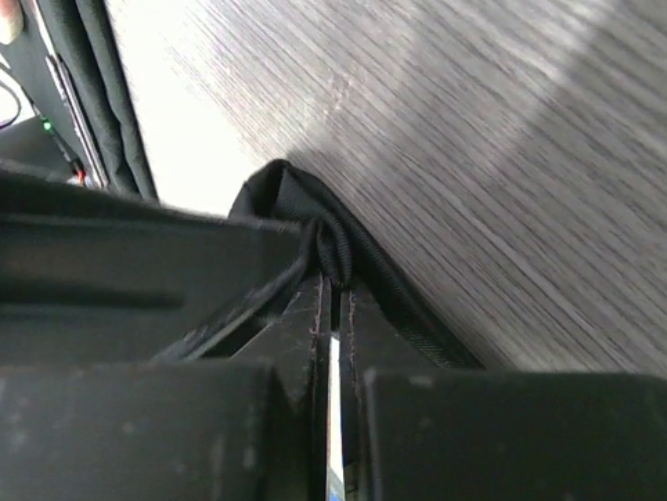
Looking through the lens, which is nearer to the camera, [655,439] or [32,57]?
[655,439]

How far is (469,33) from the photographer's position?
7.9 centimetres

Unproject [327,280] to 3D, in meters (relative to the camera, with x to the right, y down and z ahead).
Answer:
(-0.002, 0.008, 0.141)

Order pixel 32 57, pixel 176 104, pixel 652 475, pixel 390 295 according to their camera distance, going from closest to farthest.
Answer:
pixel 652 475, pixel 390 295, pixel 176 104, pixel 32 57

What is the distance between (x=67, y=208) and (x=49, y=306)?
0.071ft

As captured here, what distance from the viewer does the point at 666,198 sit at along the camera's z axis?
0.067 metres

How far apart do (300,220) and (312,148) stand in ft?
0.064

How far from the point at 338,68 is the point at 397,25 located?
2.3 cm

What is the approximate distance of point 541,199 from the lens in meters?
0.085

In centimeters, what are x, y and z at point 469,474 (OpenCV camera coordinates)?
(0.8, 1.4, 3.3)

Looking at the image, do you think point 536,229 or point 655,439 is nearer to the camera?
point 655,439

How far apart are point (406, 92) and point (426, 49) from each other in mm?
11

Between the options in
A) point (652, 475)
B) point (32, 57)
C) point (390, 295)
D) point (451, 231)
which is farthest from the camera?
point (32, 57)

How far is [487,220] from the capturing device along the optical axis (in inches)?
3.86

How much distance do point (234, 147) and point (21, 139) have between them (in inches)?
14.16

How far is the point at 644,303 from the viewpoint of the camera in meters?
0.079

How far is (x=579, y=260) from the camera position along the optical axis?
0.085 meters

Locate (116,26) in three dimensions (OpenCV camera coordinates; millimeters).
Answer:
(-89, -92, 218)

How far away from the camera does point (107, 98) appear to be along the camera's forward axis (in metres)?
0.267

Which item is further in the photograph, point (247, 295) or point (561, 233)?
point (247, 295)

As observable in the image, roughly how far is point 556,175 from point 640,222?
0.013 meters

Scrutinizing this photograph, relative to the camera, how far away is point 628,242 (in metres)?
0.076

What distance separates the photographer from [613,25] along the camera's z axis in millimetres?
61
